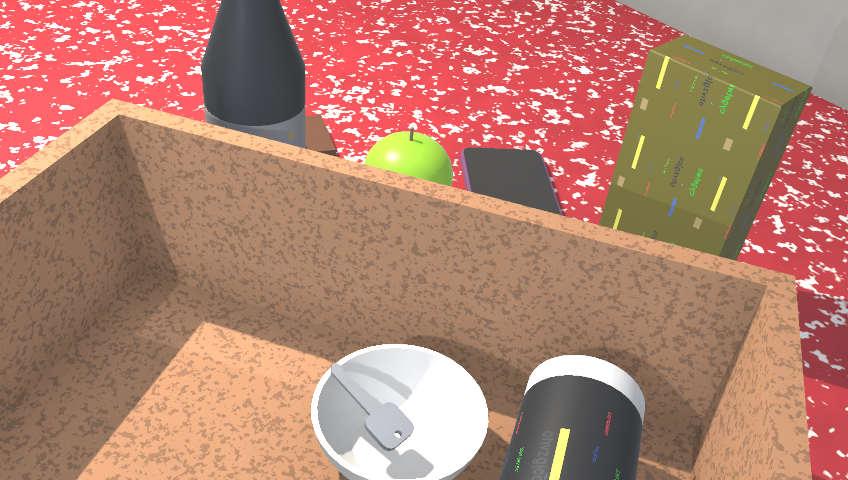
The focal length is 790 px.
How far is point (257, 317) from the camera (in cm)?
49.3
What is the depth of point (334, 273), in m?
0.463
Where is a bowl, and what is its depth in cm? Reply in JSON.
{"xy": [421, 396], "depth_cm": 44.1}
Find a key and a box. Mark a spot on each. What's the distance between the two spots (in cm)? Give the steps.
Key: pixel (379, 417), depth ≈ 40.7 cm
Box: pixel (701, 147), depth ≈ 45.6 cm
Difference across the image ≈ 23.3 cm
Depth difference = 45.6 - 40.7 = 4.9 cm
Distance = √(difference across the image² + depth difference²) = √(23.3² + 4.9²) = 23.8 cm
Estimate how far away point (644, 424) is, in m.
0.455
